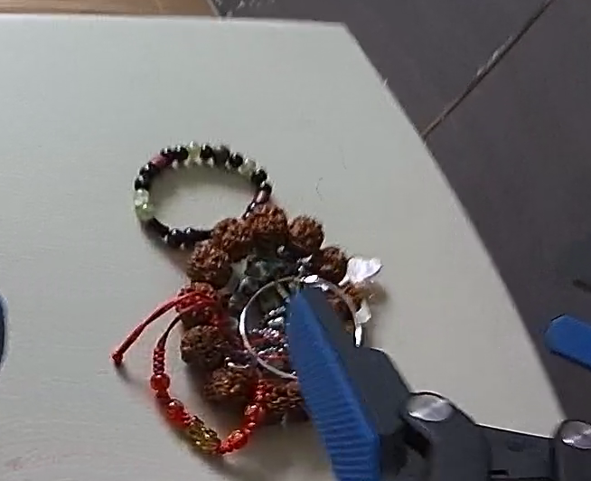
Input: I want to know how far the spot at <164, 232> is from the camera.
Output: roughly 23.6 centimetres
Input: What's the distance from my viewpoint to the white table seen at <49, 120>?
Output: roughly 23.4 centimetres
Input: In this image, is the spot at <512, 114> over 27 centimetres away from the camera? Yes or no?
Output: yes
Input: Report the point-to-point distance between the spot at <302, 428> and the white table seen at <49, 120>.
Output: roughly 18.0 centimetres
Input: At what distance from the camera does the spot at <3, 259> appear?
Output: roughly 19.3 centimetres
Input: Which sits in front relative to the camera, the spot at <576, 59> or the spot at <302, 428>?
Output: the spot at <302, 428>
